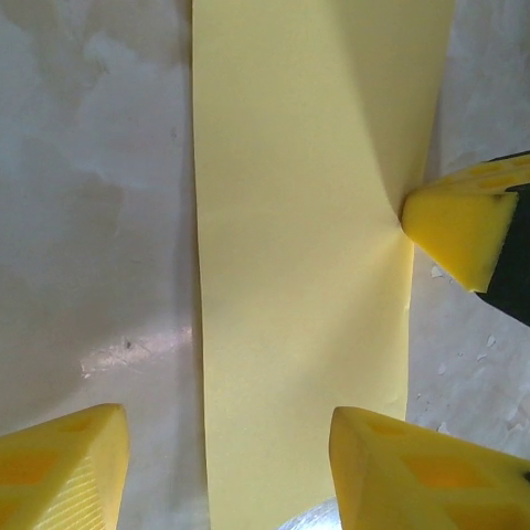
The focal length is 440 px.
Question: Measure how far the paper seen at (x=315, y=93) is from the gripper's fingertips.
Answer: 9.3 centimeters

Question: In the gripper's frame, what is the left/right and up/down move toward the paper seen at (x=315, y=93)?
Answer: right 2.4 centimeters, up 6.3 centimeters

